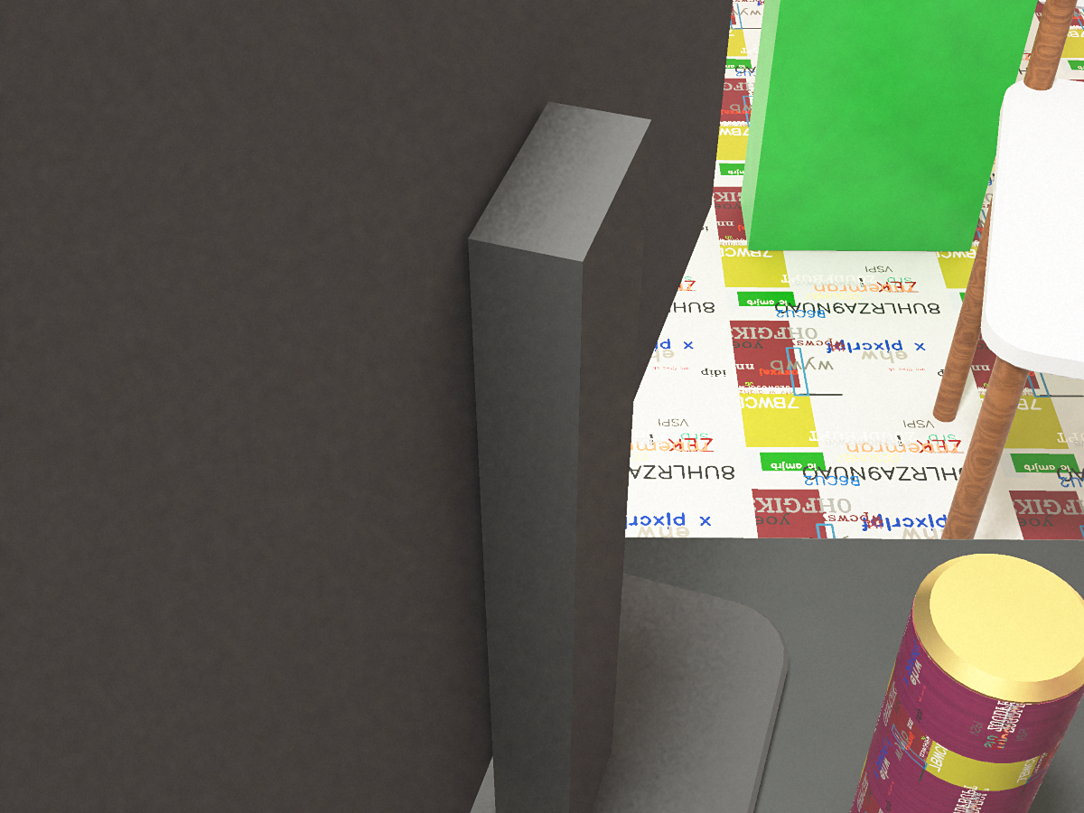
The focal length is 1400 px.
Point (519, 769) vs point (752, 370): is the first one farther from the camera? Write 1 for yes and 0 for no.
0
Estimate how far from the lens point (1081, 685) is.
39.0cm
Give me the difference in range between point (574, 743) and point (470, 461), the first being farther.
8.4cm
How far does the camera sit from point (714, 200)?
200.9cm
